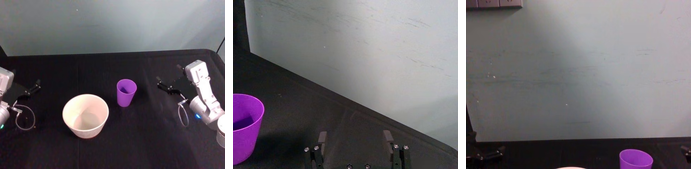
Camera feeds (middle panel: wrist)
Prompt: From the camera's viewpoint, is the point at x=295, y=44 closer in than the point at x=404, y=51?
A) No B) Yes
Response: A

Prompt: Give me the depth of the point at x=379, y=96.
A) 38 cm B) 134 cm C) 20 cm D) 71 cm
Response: D

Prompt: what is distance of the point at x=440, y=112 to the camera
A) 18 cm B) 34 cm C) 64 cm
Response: C

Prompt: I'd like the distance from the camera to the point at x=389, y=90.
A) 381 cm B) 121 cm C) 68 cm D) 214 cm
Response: C

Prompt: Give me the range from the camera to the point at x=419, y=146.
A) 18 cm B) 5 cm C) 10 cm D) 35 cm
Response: D

